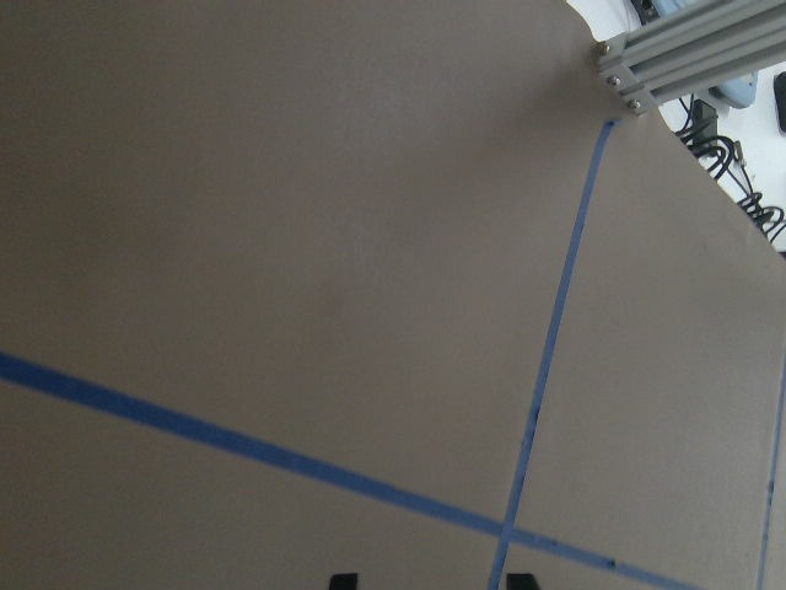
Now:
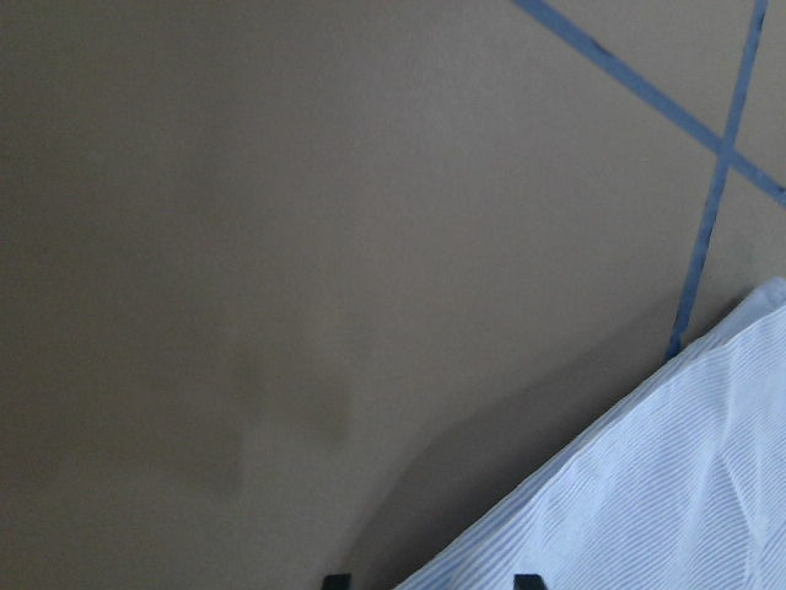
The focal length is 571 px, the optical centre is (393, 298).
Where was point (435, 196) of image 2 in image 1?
out of view
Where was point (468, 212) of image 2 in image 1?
out of view
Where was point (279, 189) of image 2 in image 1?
out of view
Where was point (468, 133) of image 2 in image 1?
out of view
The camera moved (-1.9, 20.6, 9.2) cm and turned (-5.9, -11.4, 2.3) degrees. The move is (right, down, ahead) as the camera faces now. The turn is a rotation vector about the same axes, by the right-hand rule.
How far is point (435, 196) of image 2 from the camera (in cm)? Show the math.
Same point in image 1: out of view, so can't triangulate
Depth ≈ 20.3 cm
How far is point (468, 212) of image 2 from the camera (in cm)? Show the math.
Same point in image 1: out of view, so can't triangulate
Depth ≈ 20.9 cm
